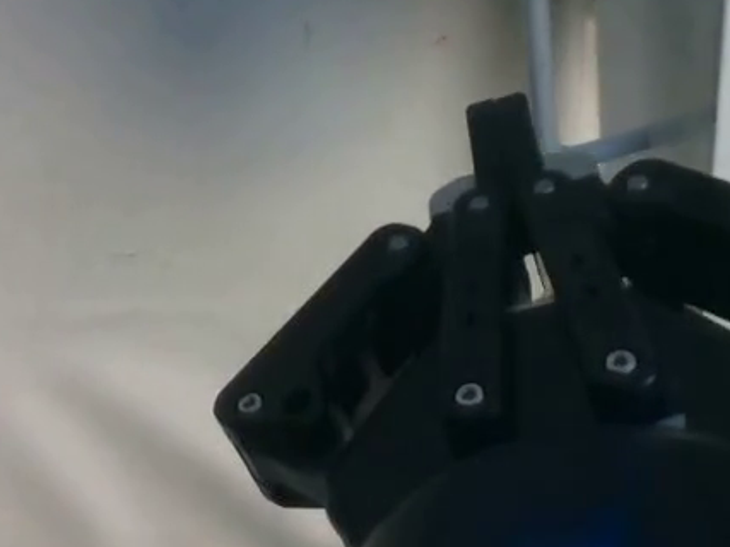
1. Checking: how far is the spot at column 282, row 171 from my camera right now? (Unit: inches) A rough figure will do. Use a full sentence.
Along the camera's viewing axis, the spot at column 282, row 171 is 20 in out.
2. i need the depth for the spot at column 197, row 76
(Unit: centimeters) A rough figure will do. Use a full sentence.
The estimated depth of the spot at column 197, row 76 from the camera is 45 cm.
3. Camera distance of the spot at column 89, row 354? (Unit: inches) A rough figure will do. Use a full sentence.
The distance from the camera to the spot at column 89, row 354 is 20 in.
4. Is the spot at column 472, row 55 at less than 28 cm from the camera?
nope
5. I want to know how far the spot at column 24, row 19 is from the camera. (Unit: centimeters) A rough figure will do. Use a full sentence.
The depth of the spot at column 24, row 19 is 40 cm.
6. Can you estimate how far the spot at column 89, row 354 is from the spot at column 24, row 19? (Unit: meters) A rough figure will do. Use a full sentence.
The estimated distance from the spot at column 89, row 354 to the spot at column 24, row 19 is 0.17 m.
